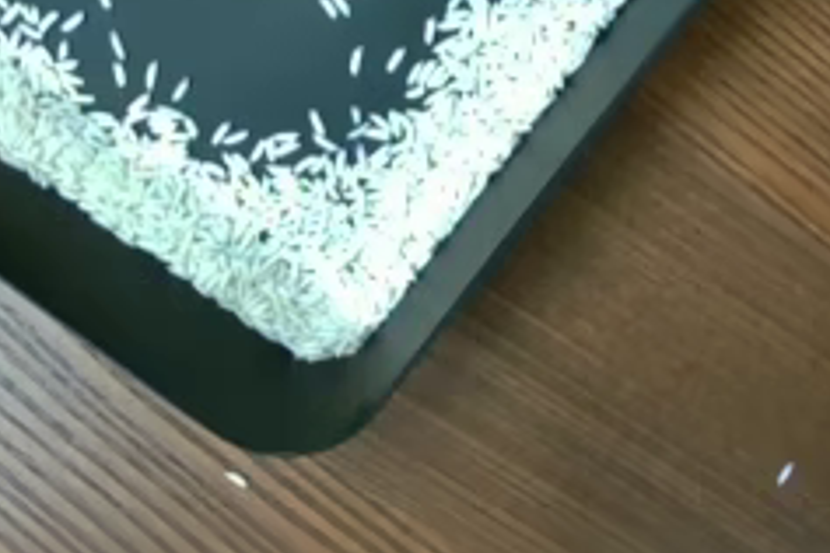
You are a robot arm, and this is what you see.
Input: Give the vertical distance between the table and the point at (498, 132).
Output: 0.0 cm
